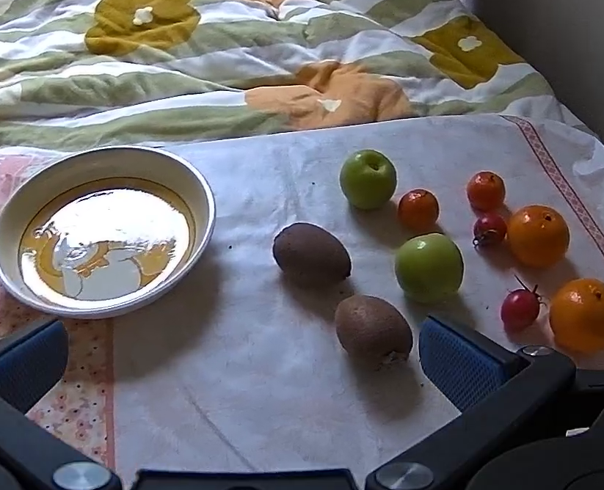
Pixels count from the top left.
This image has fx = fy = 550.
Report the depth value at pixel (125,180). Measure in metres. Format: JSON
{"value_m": 0.512}

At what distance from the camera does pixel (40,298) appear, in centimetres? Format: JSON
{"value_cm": 40.7}

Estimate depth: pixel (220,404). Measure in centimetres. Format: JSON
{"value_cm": 37.6}

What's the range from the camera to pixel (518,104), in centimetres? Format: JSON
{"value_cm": 88.4}

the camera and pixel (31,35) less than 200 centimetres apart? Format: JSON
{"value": true}

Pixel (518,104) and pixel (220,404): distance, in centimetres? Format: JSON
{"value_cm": 75.8}

